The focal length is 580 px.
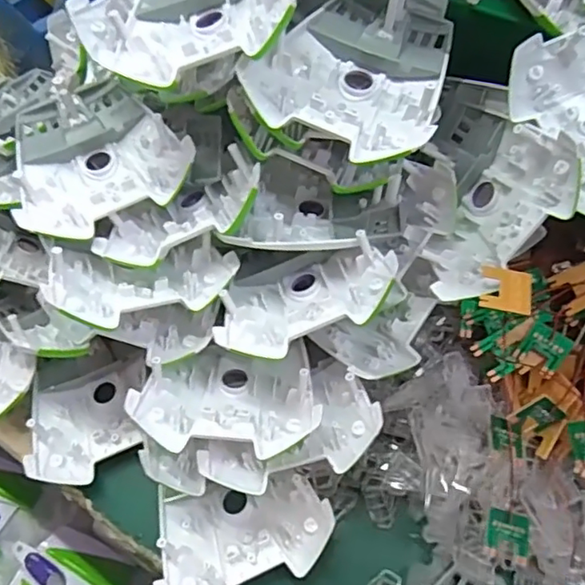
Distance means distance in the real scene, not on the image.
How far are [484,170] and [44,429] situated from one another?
12.51 inches

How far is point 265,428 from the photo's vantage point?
32.4 centimetres

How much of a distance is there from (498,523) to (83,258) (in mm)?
276

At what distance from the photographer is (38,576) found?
532 millimetres

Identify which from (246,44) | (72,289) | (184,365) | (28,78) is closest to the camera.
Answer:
(246,44)

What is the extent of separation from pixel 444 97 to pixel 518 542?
10.45 inches

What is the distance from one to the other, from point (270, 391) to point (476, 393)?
0.399ft

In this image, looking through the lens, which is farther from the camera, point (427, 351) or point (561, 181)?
point (427, 351)

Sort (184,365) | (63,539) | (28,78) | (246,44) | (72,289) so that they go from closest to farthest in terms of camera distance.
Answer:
(246,44) < (72,289) < (184,365) < (28,78) < (63,539)

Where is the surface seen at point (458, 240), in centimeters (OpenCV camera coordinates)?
(9.9, -3.1, 34.3)

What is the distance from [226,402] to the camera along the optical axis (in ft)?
1.112

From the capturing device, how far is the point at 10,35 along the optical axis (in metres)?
0.506

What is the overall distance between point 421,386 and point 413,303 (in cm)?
5.0

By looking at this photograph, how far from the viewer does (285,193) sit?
367 millimetres

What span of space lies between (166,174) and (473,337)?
0.210 meters

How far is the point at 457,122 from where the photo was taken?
352 mm

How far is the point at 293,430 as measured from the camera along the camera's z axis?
31.7 cm

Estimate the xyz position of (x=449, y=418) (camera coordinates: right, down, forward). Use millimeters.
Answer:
(93, 74, 342)

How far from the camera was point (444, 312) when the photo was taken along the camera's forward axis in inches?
14.61

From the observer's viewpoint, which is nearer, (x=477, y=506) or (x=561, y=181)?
(x=561, y=181)

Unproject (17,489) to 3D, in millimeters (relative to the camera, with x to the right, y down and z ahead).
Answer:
(-267, 191, 568)

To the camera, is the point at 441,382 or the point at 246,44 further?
the point at 441,382

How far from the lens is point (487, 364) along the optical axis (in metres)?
0.356
